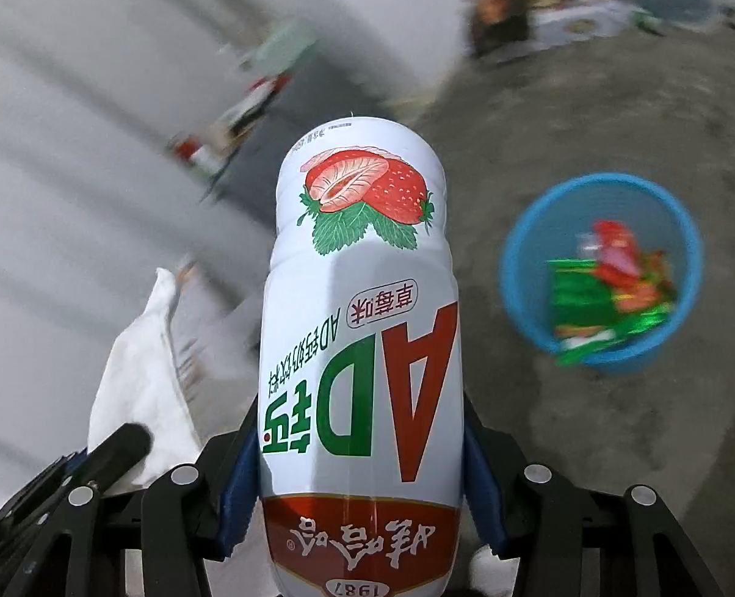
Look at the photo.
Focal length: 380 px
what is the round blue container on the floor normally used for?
holding trash
What distance separates pixel <234, 480> from the camera? Give it in centimetres.
7.3 centimetres
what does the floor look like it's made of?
it looks like bare grey concrete.
How far away from the viewer does the white strawberry-milk bottle near <361, 348> sit? Give it in centimetres.
8.5 centimetres
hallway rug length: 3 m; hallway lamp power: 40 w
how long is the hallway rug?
the hallway rug is 3 m long.
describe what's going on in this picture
a dark gripper is holding a white bottle with strawberries printed on it, which looks upside down. below it is a grey floor with a round blue basket that has shiny green and red wrappers inside. a white cloth hangs on the left, and there's some blurry clutter in the background.
What's the depth of the blue trash basket near <519, 299> in this frame? Give it in centimetres.
43.8 centimetres
